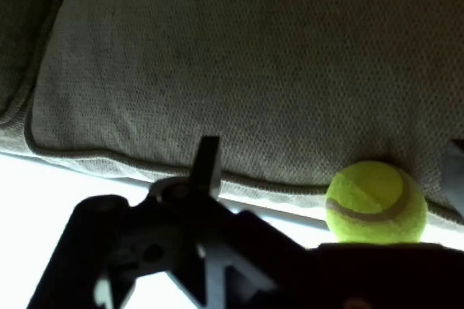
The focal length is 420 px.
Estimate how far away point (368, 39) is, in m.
0.25
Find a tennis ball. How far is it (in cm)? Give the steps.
Position in the image: (377, 205)
Edge pixels: (325, 202), (426, 202)
Apparent span = 426 − 325 = 101 px
Physical span ≈ 6.0 cm
Distance from the camera = focal length × physical span ÷ apparent span = 420 × 6.0 ÷ 101 = 25.0 cm
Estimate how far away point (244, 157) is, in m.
0.30
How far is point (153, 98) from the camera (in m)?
0.31
